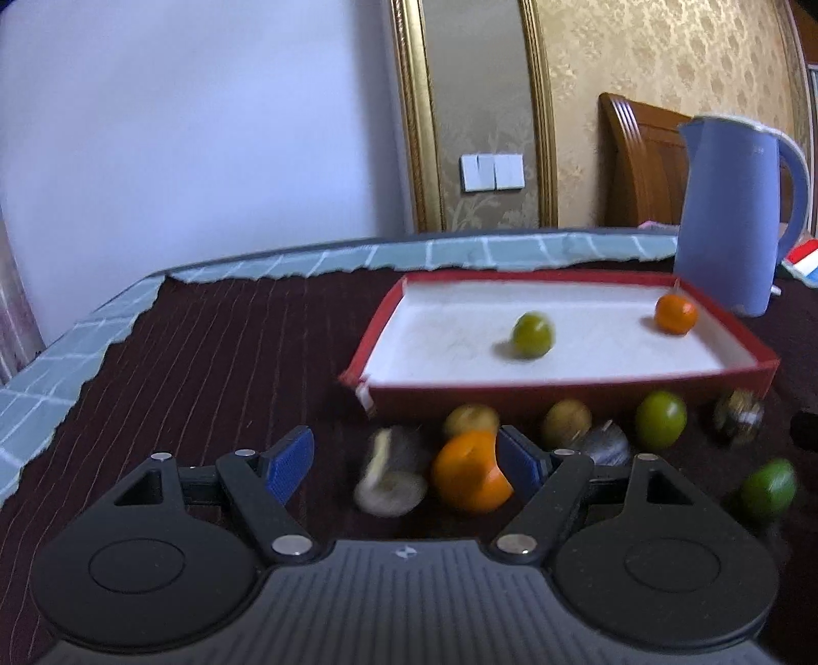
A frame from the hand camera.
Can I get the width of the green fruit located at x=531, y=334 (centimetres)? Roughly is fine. 3
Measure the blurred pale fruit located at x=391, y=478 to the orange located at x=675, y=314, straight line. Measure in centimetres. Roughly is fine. 29
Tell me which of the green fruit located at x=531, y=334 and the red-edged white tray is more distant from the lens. green fruit
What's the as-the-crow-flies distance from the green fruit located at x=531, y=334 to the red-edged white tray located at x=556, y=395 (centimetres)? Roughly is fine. 8
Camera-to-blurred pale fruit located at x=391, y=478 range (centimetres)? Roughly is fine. 18
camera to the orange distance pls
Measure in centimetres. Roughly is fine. 29
